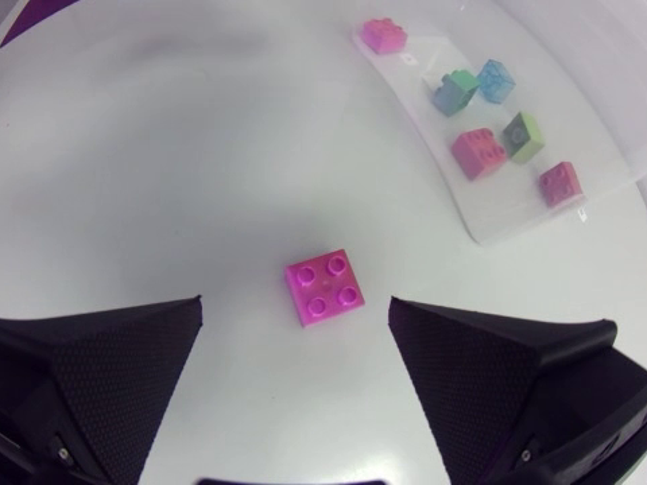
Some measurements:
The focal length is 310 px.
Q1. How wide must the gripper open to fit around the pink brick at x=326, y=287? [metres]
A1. Around 0.033 metres.

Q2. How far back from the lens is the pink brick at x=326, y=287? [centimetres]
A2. Around 14.8 centimetres.

